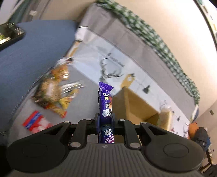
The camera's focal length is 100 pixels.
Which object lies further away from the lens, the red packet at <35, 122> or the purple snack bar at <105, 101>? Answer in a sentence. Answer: From the camera's viewpoint, the farther of the red packet at <35, 122> and the purple snack bar at <105, 101> is the red packet.
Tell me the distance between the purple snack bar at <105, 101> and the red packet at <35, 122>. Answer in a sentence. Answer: distance from the purple snack bar at <105, 101> to the red packet at <35, 122> is roughly 20 centimetres
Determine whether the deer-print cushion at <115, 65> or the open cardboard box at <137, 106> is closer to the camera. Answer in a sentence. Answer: In the depth comparison of the deer-print cushion at <115, 65> and the open cardboard box at <137, 106>, the closer one is the open cardboard box.
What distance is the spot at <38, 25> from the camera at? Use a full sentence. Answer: The distance from the camera to the spot at <38, 25> comes out to 22 centimetres.
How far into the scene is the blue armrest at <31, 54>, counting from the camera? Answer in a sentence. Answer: Along the camera's viewing axis, the blue armrest at <31, 54> is 18 centimetres out.
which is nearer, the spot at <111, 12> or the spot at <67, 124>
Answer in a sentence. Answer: The spot at <111, 12> and the spot at <67, 124> differ in depth, and the closer of them is the spot at <67, 124>.
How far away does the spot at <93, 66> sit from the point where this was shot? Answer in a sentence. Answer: From the viewpoint of this photo, the spot at <93, 66> is 61 centimetres away.
